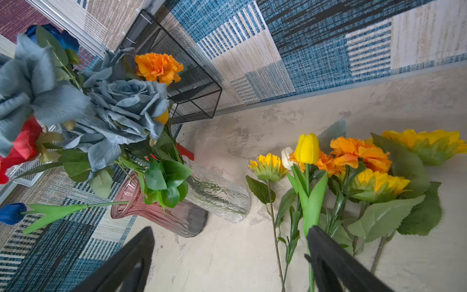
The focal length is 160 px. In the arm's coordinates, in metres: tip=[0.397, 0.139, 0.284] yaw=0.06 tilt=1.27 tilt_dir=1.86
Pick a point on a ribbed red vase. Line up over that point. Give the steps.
Ribbed red vase: at (184, 219)
Spot straight below the gripper: (332, 280)
Gap right in the image ≈ -0.292 m
Gap up in the image ≈ 0.121 m
Image right, in the arm's axes = (cos(yaw), sin(yaw)) = (cos(0.06), sin(0.06)) = (0.998, 0.060)
Image up, in the arm's axes = (-sin(yaw), cos(yaw)) = (-0.060, 0.998)
Move = gap right × image right + gap up × image up = -0.292 × (0.998, 0.060) + 0.121 × (-0.060, 0.998) = (-0.299, 0.103) m
New position = tip + move = (0.397, 0.139) + (-0.299, 0.103) = (0.098, 0.242) m
Length of the move = √((-0.299)² + 0.103²) = 0.316 m
Lined up already (within 0.02 m)? 0.316 ≥ 0.02, so no
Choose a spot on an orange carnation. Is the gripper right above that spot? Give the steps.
Orange carnation: at (351, 149)
Spot straight below the gripper: (332, 280)
Gap right in the image ≈ 0.094 m
Gap up in the image ≈ 0.127 m
Image right, in the arm's axes = (cos(yaw), sin(yaw)) = (cos(0.06), sin(0.06)) = (0.998, 0.060)
Image up, in the arm's axes = (-sin(yaw), cos(yaw)) = (-0.060, 0.998)
Move = gap right × image right + gap up × image up = 0.094 × (0.998, 0.060) + 0.127 × (-0.060, 0.998) = (0.086, 0.132) m
New position = tip + move = (0.397, 0.139) + (0.086, 0.132) = (0.483, 0.271) m
Length of the move = √(0.086² + 0.132²) = 0.158 m
Lined up (within 0.02 m)? 0.158 ≥ 0.02, so no
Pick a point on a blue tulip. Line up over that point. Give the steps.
Blue tulip: at (68, 43)
Spot straight below the gripper: (332, 280)
Gap right in the image ≈ -0.238 m
Gap up in the image ≈ 0.291 m
Image right, in the arm's axes = (cos(yaw), sin(yaw)) = (cos(0.06), sin(0.06)) = (0.998, 0.060)
Image up, in the arm's axes = (-sin(yaw), cos(yaw)) = (-0.060, 0.998)
Move = gap right × image right + gap up × image up = -0.238 × (0.998, 0.060) + 0.291 × (-0.060, 0.998) = (-0.255, 0.276) m
New position = tip + move = (0.397, 0.139) + (-0.255, 0.276) = (0.142, 0.415) m
Length of the move = √((-0.255)² + 0.276²) = 0.376 m
Lined up already (within 0.02 m)? 0.376 ≥ 0.02, so no
